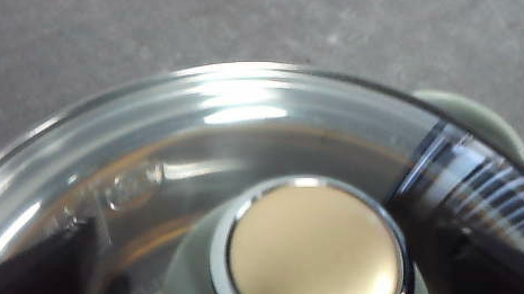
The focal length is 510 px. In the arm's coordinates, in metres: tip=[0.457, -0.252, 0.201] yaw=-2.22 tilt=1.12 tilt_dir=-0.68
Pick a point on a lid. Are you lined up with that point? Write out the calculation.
Lid: pixel (151, 153)
Spot straight below the gripper: (265, 232)
Offset right in the picture ≈ -0.044 m
Offset up in the picture ≈ 0.067 m
Picture right, in the arm's axes = (cos(yaw), sin(yaw)) = (cos(-2.22), sin(-2.22)) = (-0.605, -0.797)
Picture up, in the arm's axes = (-sin(yaw), cos(yaw)) = (0.797, -0.605)
Move = offset right × picture right + offset up × picture up = -0.044 × (-0.605, -0.797) + 0.067 × (0.797, -0.605) = (0.080, -0.005) m
New position = tip + move = (0.457, -0.252) + (0.080, -0.005) = (0.537, -0.257) m
Length of the move = √(0.080² + (-0.005)²) = 0.080 m
Lined up (within 0.02 m)? 0.080 ≥ 0.02, so no
